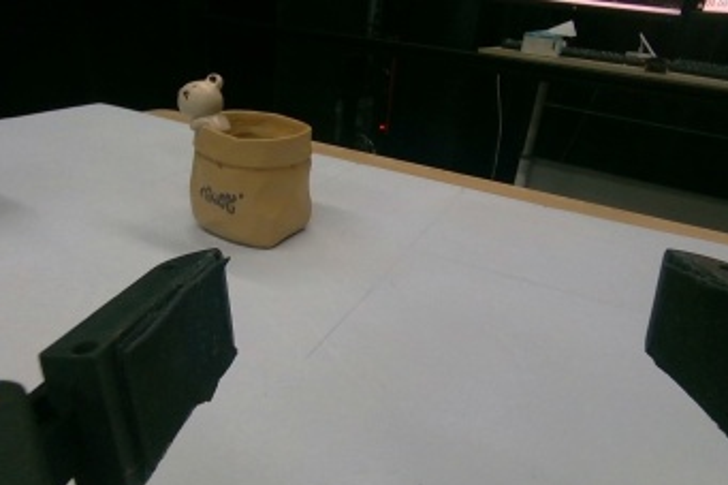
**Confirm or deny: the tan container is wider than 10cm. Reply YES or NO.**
NO.

